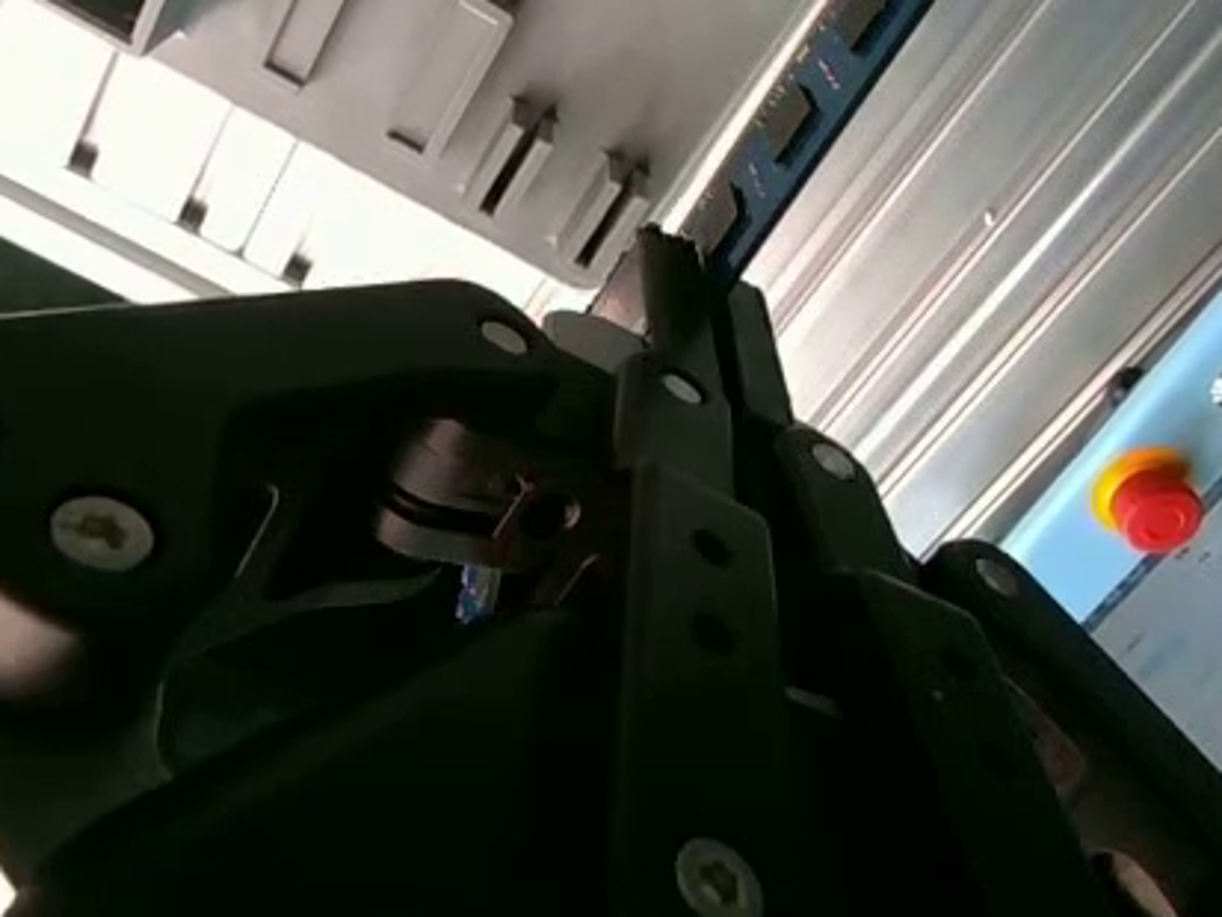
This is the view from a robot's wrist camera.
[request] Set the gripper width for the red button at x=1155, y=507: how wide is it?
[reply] Around 2.6cm, I'd say.
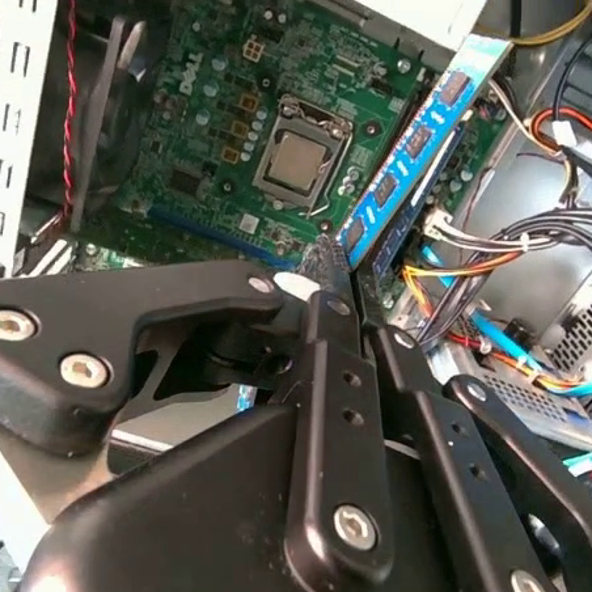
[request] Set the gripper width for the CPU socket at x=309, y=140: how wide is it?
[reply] Around 4.8cm, I'd say.
